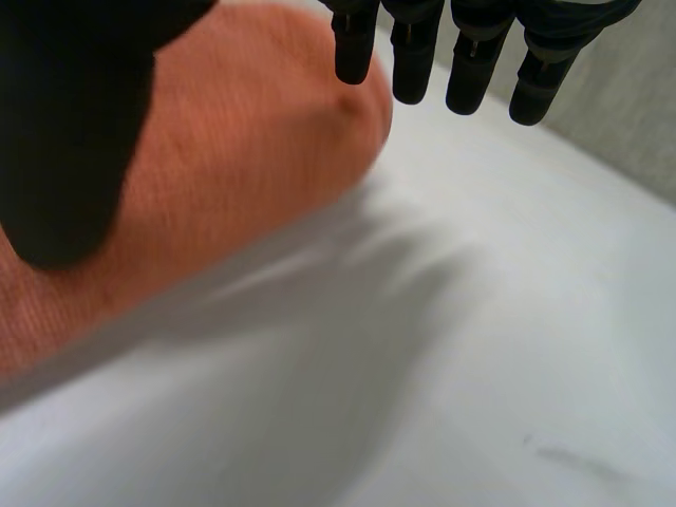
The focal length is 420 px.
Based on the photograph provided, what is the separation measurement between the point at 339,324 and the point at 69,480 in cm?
10.3

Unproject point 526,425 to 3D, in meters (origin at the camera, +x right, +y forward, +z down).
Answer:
(0.078, 0.168, 0.071)

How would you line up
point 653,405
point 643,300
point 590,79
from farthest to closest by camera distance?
1. point 590,79
2. point 643,300
3. point 653,405

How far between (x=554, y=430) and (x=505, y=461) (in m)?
0.033

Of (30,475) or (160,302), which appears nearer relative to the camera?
(30,475)

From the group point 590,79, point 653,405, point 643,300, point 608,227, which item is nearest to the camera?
point 653,405

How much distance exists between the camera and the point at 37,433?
114 millimetres

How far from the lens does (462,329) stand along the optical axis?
198 mm

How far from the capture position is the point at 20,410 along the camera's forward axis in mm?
117

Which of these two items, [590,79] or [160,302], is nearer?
[160,302]

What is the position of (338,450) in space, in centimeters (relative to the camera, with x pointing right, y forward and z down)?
(0.1, 13.6, 6.6)

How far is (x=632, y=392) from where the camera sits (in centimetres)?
20.5

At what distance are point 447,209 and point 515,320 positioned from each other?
0.308 feet

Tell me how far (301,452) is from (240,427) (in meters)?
0.021

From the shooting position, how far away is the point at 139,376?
0.133m

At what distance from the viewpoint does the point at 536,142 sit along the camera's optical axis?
0.515 m

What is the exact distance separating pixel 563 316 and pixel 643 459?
0.079 meters

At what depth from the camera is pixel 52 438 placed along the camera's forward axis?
0.374 feet

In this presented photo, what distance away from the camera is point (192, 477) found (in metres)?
0.119

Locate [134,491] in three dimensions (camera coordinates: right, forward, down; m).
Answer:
(-0.055, 0.113, 0.067)

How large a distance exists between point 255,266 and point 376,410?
0.079 metres

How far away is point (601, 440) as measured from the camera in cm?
17.5
